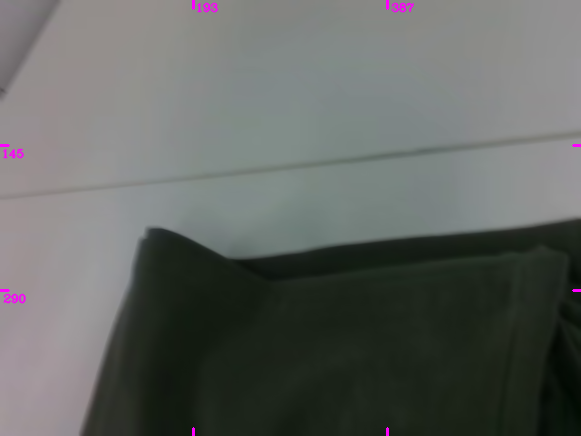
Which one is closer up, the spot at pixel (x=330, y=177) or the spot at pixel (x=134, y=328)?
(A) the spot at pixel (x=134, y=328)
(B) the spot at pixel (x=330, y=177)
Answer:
(A) the spot at pixel (x=134, y=328)
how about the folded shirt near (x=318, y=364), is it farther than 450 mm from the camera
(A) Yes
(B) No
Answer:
(B) No
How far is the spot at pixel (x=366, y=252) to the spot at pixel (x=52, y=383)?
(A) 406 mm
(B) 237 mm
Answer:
(B) 237 mm
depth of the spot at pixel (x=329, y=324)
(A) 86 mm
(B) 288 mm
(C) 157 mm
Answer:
(B) 288 mm
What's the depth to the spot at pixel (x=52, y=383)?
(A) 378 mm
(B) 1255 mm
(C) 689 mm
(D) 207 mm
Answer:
(A) 378 mm
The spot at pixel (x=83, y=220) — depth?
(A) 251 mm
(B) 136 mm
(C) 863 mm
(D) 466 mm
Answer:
(D) 466 mm
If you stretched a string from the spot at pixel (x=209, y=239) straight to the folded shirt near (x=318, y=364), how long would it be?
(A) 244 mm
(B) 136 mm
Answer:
(B) 136 mm
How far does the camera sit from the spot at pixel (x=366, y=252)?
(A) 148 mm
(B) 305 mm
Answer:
(B) 305 mm
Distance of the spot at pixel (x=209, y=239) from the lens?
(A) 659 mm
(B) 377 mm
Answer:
(B) 377 mm
